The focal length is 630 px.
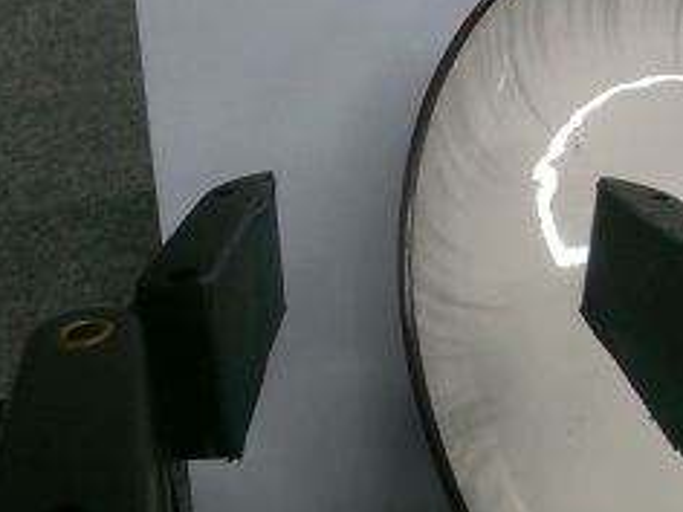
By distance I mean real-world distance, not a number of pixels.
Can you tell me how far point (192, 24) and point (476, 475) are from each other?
0.363ft

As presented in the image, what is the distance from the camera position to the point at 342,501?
0.391ft

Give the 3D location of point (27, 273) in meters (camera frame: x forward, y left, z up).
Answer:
(0.748, 0.356, -0.019)

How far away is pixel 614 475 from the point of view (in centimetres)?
12.2

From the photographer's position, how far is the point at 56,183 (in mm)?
777

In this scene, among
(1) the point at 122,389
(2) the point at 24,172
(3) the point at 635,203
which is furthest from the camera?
(2) the point at 24,172

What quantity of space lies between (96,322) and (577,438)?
94mm

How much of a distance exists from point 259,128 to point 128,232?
67.5 cm

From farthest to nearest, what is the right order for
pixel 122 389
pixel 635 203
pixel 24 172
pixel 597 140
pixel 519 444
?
1. pixel 24 172
2. pixel 597 140
3. pixel 519 444
4. pixel 635 203
5. pixel 122 389

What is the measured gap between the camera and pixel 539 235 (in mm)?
136

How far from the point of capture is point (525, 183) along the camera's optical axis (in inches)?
5.43

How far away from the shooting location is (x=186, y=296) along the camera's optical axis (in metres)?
0.07

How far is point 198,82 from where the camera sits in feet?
0.45

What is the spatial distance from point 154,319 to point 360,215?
0.216 ft

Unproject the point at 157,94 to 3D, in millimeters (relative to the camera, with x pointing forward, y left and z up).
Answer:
(134, 38, 34)

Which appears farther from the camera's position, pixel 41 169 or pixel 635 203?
pixel 41 169

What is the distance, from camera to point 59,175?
30.68 inches

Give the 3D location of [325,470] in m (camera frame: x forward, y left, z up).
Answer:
(0.120, 0.003, -0.040)

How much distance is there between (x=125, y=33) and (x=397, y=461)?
2.726 feet

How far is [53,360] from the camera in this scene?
7.1cm

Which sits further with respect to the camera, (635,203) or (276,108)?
(276,108)

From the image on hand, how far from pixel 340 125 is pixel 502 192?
0.04 metres

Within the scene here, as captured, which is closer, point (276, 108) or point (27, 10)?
point (276, 108)
